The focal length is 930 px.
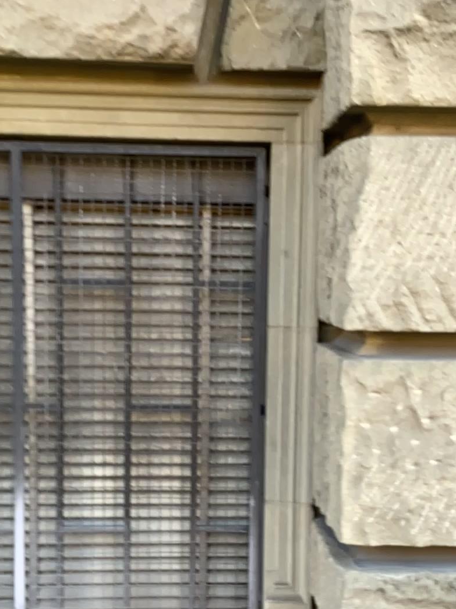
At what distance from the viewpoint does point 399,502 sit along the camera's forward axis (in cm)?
216

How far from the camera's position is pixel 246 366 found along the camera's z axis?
8.99 ft

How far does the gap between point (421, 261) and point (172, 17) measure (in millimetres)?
899

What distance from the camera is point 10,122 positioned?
2.56 m

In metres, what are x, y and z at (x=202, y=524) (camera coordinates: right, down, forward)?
(-0.08, 0.66, 2.78)

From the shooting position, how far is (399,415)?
2162mm

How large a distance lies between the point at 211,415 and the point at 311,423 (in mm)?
328

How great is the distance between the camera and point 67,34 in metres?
2.42

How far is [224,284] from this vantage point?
2734 mm

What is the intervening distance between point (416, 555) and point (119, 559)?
998 millimetres

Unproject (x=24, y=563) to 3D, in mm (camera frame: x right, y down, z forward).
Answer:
(-614, 780, 2783)

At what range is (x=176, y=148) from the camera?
2.67 m

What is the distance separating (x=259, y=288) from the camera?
2.71 meters

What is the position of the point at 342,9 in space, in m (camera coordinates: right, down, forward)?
(0.26, -0.67, 2.18)

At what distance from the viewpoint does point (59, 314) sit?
8.97ft
